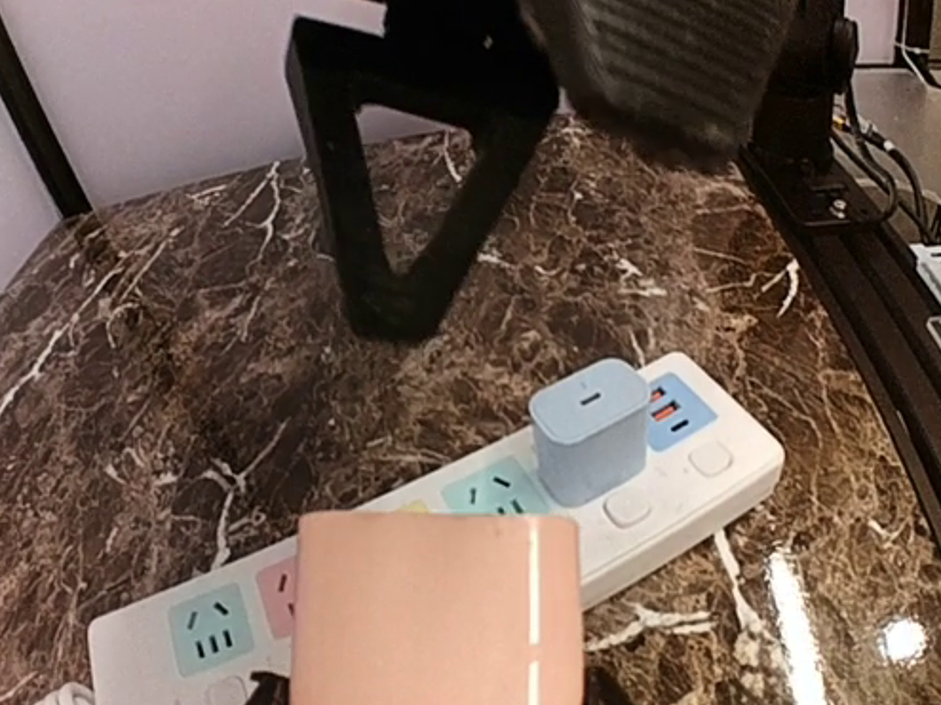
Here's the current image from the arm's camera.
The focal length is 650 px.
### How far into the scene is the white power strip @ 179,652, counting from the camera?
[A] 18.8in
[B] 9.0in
B

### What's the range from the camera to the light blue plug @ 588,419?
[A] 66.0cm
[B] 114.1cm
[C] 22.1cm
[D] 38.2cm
C

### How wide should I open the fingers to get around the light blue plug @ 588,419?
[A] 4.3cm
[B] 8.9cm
A

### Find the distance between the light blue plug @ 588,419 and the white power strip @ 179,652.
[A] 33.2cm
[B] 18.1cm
B

